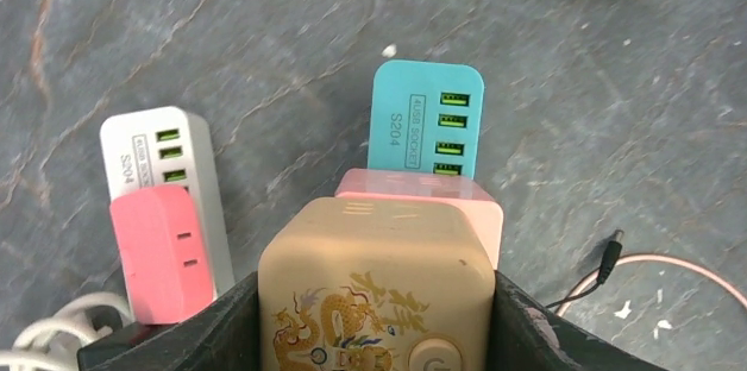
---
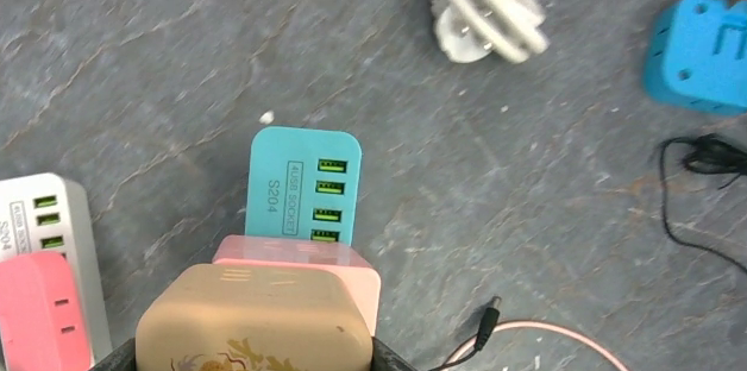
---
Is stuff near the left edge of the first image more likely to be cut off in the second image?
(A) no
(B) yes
B
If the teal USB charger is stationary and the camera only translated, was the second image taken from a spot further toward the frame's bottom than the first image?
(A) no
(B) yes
A
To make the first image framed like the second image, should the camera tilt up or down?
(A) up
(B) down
A
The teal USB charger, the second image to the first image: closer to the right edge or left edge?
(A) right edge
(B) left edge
A
